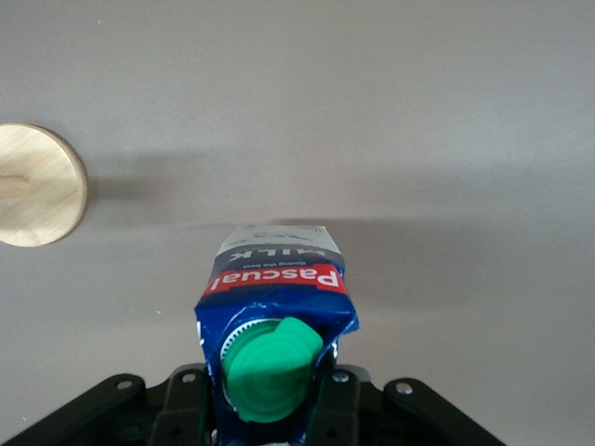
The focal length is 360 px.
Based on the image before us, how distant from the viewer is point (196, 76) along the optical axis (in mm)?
348

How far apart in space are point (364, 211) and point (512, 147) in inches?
6.29

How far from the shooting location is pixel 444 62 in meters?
0.344

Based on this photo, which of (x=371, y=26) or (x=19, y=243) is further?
(x=19, y=243)

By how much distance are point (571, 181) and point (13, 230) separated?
0.570m

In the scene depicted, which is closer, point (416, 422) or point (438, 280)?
point (416, 422)

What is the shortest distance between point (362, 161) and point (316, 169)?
0.152 feet

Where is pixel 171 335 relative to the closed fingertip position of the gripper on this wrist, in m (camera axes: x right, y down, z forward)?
(-0.130, 0.057, 0.227)

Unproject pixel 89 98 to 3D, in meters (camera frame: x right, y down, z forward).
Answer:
(-0.208, -0.127, 0.352)

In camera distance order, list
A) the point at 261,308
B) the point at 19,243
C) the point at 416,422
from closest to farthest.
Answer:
the point at 416,422, the point at 261,308, the point at 19,243

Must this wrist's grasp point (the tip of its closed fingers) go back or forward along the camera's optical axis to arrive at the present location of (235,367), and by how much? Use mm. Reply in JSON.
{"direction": "back", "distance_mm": 49}

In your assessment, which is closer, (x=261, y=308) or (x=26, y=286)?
(x=261, y=308)

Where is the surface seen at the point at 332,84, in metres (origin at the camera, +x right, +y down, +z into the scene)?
(0.031, -0.139, 0.348)

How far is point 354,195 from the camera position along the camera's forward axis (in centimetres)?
36.5

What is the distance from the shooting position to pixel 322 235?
9.64 inches

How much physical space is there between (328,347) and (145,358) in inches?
13.43

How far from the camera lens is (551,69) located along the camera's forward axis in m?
0.345

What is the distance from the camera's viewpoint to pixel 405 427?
102 mm

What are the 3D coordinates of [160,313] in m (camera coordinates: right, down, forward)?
(-0.151, 0.093, 0.387)

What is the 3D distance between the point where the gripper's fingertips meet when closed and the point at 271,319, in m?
0.053

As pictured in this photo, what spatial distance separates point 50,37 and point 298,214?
0.962ft

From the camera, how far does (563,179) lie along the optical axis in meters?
0.361

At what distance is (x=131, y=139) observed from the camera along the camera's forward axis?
35.8cm

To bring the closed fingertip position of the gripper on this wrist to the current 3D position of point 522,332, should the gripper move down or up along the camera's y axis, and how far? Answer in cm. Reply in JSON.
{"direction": "down", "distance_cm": 5.2}

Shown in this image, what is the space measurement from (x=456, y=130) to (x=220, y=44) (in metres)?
0.244

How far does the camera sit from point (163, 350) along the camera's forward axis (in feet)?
1.292

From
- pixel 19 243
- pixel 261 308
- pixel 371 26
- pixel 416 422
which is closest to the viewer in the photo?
pixel 416 422
